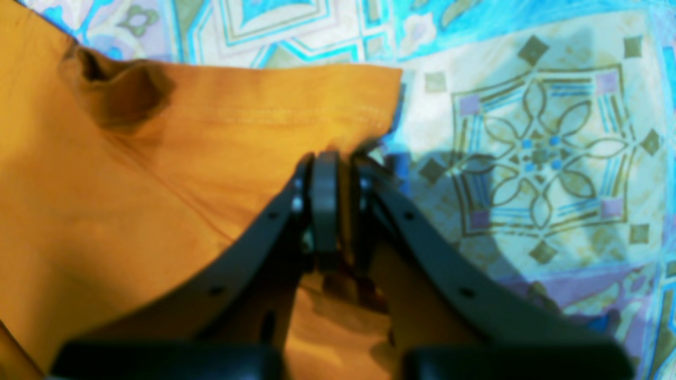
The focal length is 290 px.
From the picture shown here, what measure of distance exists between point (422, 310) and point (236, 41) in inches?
5.62

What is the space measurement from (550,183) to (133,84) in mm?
189

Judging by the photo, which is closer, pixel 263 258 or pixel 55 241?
pixel 263 258

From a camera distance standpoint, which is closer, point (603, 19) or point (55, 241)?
point (603, 19)

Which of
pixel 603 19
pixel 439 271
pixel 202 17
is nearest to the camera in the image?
pixel 439 271

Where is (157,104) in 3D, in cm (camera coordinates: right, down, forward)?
(-8.8, -4.3, 14.0)

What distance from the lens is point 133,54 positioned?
5.81 inches

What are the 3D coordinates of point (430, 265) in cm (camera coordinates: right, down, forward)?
(2.1, 1.7, 6.5)

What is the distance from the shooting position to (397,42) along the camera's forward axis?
0.420 ft

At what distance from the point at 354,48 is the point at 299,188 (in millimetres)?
78

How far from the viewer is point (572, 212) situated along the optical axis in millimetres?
119

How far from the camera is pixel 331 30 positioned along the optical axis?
133 millimetres

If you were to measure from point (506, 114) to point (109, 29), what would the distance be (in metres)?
0.198

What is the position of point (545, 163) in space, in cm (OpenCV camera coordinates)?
(8.7, -1.2, 12.0)

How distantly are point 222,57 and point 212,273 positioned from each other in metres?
0.117

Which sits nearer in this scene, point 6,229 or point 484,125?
point 484,125

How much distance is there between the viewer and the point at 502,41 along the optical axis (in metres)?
0.117

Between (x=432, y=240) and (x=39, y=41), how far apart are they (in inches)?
8.47

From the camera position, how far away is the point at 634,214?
0.377 ft

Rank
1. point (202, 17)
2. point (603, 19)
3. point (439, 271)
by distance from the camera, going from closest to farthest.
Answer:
point (439, 271)
point (603, 19)
point (202, 17)

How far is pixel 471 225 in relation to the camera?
0.128 m

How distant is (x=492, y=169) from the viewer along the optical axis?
0.124 metres

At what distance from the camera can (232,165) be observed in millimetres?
138
